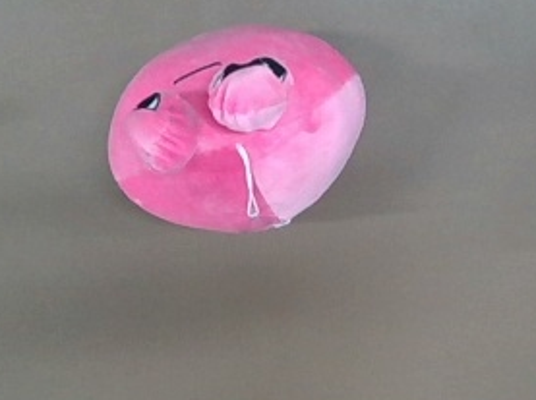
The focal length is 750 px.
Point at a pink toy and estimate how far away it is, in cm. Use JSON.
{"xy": [235, 130], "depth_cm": 47.2}
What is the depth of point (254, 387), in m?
0.67
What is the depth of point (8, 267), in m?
0.66
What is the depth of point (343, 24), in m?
0.61
